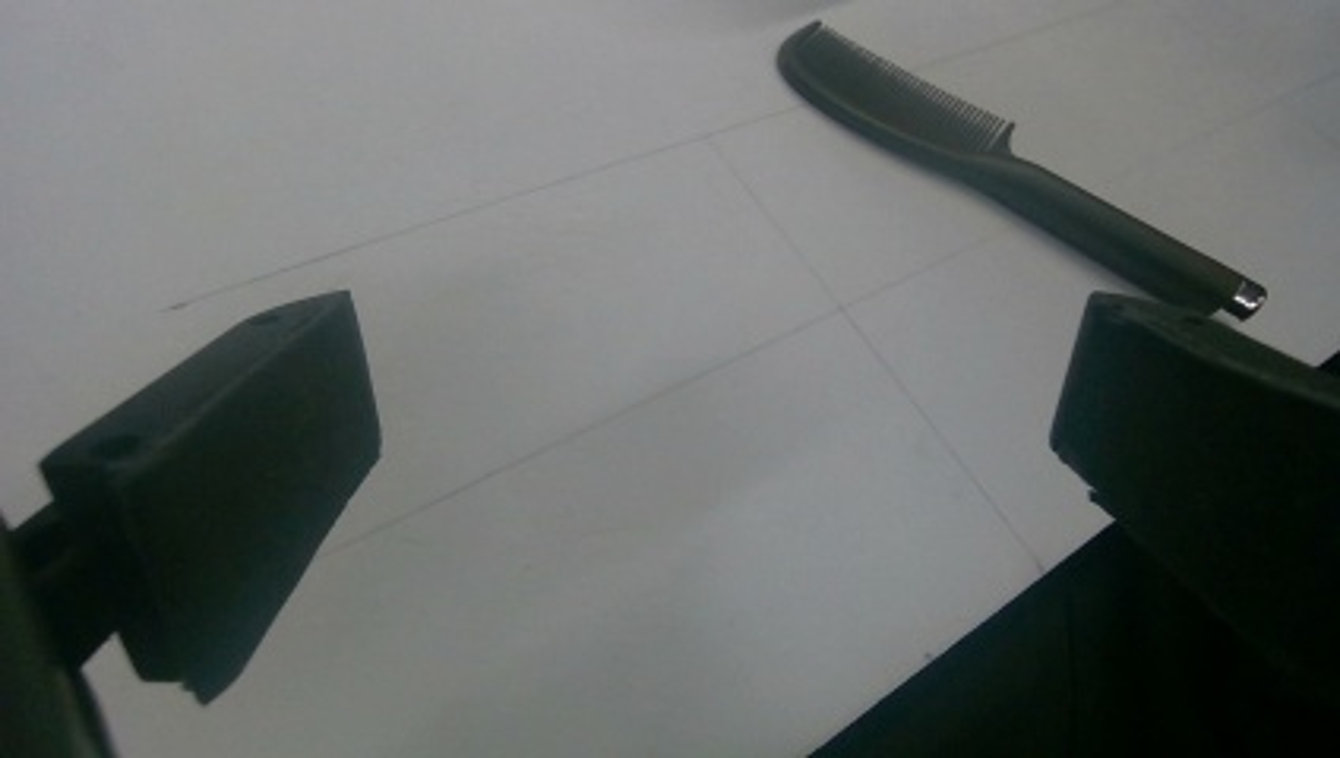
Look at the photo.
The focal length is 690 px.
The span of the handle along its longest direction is 12 centimetres.
